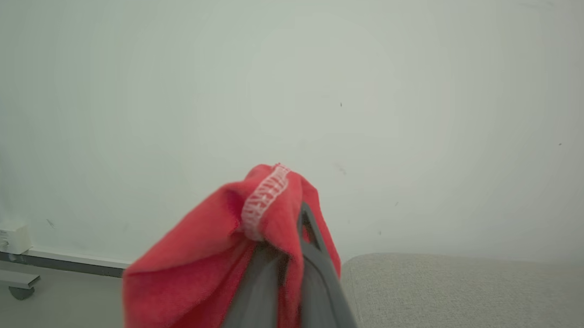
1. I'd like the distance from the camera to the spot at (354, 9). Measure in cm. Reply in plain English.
About 60.1 cm from the camera.
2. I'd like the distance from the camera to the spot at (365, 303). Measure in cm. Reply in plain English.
About 36.4 cm from the camera.
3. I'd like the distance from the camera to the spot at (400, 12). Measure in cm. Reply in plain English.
About 59.4 cm from the camera.
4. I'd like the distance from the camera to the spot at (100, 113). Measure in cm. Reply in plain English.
About 71.0 cm from the camera.
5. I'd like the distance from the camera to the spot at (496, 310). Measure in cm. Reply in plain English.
About 31.8 cm from the camera.
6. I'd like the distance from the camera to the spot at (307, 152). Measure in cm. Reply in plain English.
About 68.7 cm from the camera.
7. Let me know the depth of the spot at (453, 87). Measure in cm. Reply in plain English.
Maybe 61.7 cm.
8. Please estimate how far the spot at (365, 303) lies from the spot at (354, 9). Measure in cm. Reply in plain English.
About 59.4 cm.
